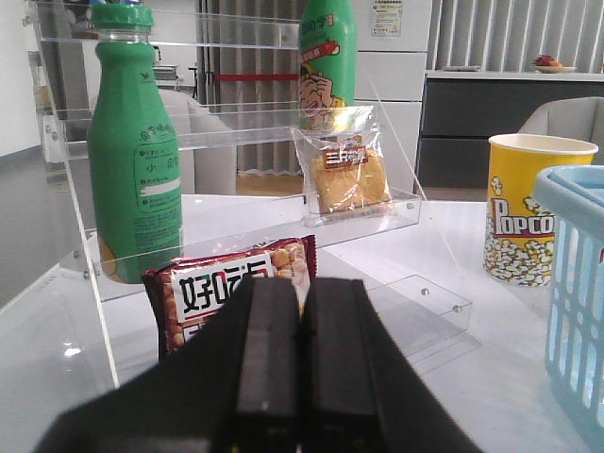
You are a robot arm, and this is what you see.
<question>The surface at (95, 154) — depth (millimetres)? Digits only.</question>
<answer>339</answer>
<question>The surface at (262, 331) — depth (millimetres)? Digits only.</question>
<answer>89</answer>
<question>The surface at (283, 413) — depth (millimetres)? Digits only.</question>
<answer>70</answer>
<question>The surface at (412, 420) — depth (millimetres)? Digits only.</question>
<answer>68</answer>
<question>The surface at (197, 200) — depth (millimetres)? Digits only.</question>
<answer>908</answer>
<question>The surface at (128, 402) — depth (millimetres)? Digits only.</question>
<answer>65</answer>
